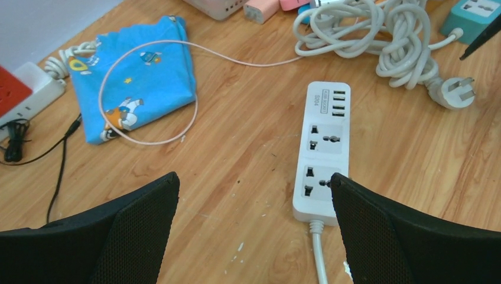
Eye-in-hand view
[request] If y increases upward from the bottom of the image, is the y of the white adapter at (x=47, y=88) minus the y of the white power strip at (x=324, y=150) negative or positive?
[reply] positive
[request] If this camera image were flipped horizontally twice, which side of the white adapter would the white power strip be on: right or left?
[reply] right
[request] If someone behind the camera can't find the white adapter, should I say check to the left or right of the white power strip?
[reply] left
